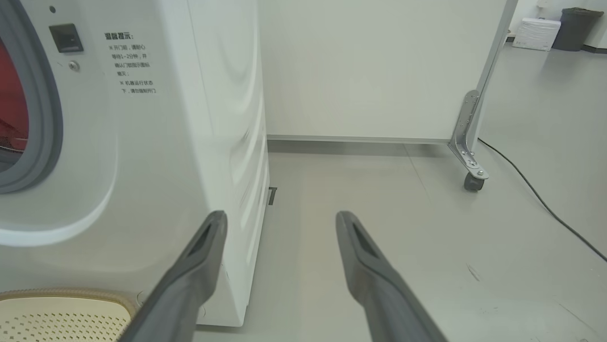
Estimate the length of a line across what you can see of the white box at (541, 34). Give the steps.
Real span: about 26.0 cm
Opposite edges: (517, 31), (555, 36)
Apparent span = sqrt((555 - 517)^2 + (36 - 31)^2) = 38 px
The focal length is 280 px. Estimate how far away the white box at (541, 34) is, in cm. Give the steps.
Distance from the camera = focal length * real span / apparent span = 280 * 26.0 / 38 = 191.6 cm
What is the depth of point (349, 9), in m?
0.646
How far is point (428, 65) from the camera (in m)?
0.703
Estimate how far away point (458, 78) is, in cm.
71.3
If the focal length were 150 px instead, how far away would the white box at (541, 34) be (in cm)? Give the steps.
Distance from the camera = focal length * real span / apparent span = 150 * 26.0 / 38 = 102.6 cm
